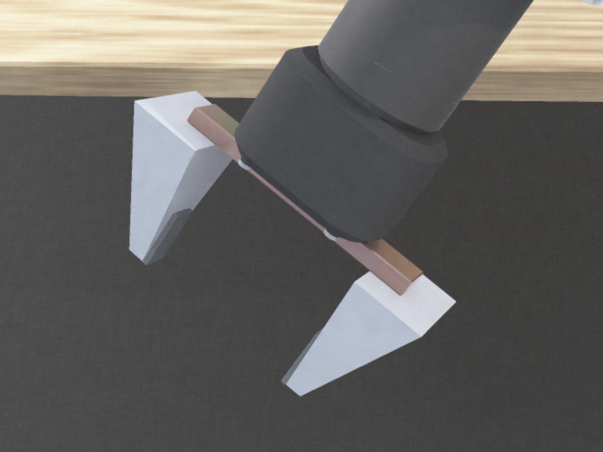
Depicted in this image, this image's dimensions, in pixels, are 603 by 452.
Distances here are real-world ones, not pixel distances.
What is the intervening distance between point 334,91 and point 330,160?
2.0 centimetres

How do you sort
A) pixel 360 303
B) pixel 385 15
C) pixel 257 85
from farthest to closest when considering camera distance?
pixel 257 85, pixel 360 303, pixel 385 15

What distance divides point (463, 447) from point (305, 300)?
258mm

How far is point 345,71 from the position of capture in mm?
312

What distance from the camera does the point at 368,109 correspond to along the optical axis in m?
0.315

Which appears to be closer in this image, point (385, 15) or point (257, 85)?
point (385, 15)

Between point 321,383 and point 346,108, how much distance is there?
90 mm

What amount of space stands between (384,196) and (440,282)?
1.022m

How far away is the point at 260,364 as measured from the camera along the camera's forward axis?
1.281m

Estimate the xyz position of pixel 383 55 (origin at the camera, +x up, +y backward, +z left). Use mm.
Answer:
(48, -306, -23)

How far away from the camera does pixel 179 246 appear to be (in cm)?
137.4

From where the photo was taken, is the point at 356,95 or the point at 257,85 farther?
the point at 257,85

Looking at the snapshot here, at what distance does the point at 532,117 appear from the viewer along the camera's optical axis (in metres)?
1.459

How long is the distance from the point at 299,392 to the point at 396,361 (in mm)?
932

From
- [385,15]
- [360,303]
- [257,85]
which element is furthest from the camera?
[257,85]

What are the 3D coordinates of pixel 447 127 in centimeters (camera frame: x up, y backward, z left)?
(13.0, -145.6, -19.3)

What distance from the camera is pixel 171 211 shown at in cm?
35.8

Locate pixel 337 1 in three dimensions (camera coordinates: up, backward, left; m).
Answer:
(0.131, -0.641, -0.021)

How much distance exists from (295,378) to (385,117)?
3.64 inches

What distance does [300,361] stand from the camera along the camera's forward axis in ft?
1.158

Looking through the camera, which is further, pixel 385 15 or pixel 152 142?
pixel 152 142

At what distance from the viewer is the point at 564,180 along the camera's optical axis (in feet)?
4.598

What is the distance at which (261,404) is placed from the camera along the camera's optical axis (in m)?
1.254
